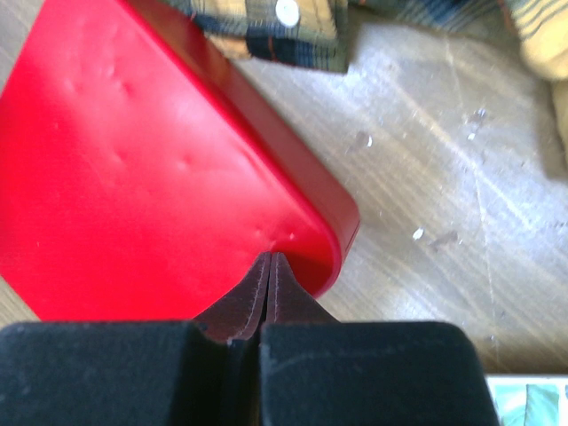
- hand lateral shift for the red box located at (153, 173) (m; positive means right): -0.054
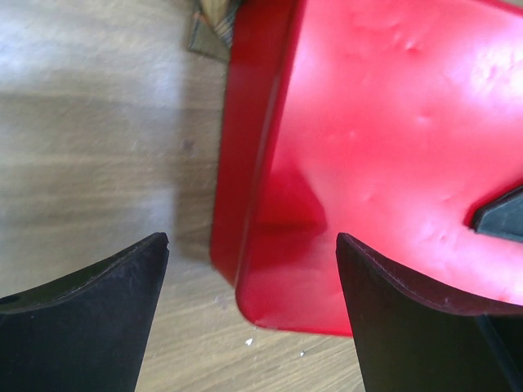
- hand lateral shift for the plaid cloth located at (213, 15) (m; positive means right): -0.020
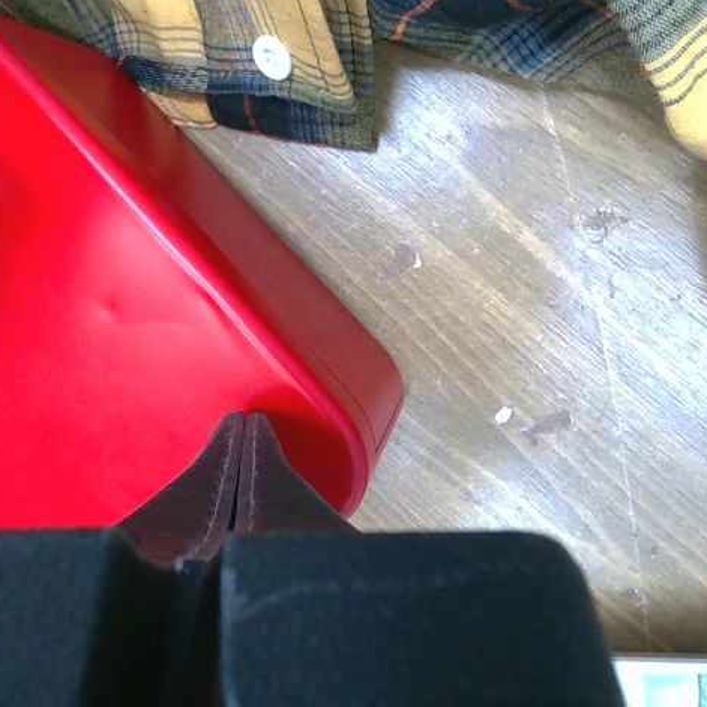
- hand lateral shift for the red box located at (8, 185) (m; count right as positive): -0.065
